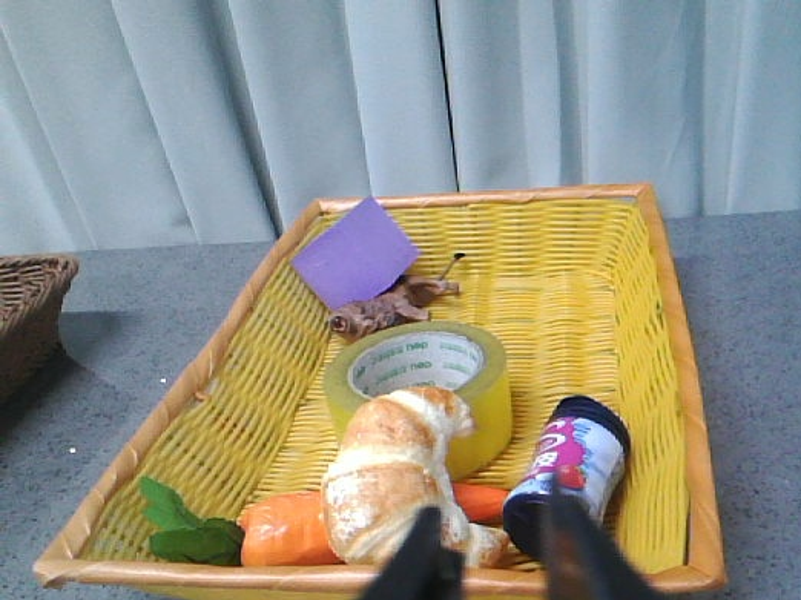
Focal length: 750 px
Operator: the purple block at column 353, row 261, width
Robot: About 8.0 centimetres, judging by the image.
